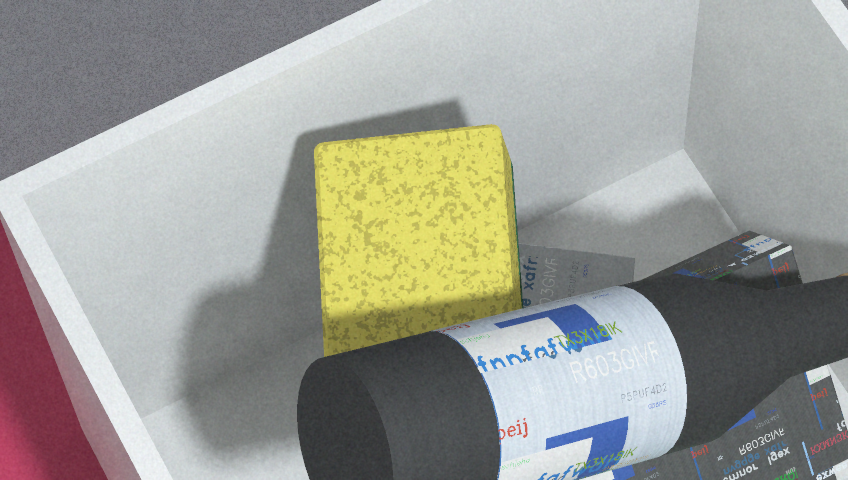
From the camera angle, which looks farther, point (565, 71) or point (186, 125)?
point (565, 71)

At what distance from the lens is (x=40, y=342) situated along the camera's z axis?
3.735ft

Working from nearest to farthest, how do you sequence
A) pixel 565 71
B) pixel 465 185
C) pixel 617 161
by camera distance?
pixel 465 185 < pixel 565 71 < pixel 617 161

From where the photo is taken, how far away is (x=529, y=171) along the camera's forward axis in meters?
1.108

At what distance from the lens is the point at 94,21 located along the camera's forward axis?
2.181m

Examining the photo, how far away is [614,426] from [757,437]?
0.138m

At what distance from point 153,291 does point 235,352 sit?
90 millimetres

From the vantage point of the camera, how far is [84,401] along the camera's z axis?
3.240 feet

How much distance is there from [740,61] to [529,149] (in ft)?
0.327

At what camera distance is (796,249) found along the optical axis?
1.087 m

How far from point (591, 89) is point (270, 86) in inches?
7.05

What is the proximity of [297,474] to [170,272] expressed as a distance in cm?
12.6

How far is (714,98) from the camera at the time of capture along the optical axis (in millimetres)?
1096

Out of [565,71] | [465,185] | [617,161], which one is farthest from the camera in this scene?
[617,161]

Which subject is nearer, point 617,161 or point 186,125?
point 186,125

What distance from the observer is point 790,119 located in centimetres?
102.3

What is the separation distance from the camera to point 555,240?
3.769ft

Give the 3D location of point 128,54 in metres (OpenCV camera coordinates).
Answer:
(-0.243, -0.153, 2.165)

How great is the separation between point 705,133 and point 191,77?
1.075 metres

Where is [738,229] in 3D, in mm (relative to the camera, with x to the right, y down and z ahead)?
(137, -5, 1147)

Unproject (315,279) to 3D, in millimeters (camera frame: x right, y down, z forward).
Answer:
(-45, 16, 1091)

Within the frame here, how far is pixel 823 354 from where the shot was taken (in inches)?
36.48
